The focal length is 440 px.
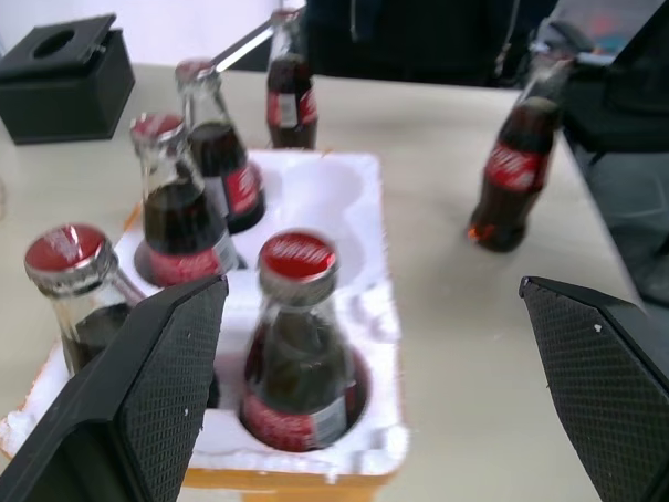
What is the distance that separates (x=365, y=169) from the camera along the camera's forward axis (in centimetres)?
34.6

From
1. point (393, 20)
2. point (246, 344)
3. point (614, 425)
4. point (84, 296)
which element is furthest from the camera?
point (393, 20)

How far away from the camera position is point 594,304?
0.249 feet

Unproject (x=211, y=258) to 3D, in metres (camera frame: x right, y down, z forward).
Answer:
(-0.072, 0.004, 0.257)

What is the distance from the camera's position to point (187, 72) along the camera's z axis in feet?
0.908

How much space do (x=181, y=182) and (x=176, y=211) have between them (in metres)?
0.017

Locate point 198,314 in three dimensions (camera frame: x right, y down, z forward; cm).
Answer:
(-2.6, 1.2, 8.4)

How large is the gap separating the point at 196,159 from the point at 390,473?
23.2cm

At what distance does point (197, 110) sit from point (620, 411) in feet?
0.935

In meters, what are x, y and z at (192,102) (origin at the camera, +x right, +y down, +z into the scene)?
(-0.093, -0.097, 0.284)

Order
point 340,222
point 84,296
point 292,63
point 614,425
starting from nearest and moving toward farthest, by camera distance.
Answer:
1. point 614,425
2. point 84,296
3. point 340,222
4. point 292,63

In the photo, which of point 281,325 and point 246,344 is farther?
point 246,344

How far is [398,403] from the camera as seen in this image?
0.660 ft

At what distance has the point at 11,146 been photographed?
0.563 meters

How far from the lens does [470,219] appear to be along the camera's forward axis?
18.19 inches

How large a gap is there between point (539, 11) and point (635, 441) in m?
0.959

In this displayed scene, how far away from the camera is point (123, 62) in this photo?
0.665 m

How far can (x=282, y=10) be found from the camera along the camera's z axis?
406mm

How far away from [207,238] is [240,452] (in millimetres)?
121

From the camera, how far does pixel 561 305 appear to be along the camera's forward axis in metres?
0.085

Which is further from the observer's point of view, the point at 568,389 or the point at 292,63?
the point at 292,63

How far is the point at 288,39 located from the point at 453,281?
27.3 cm
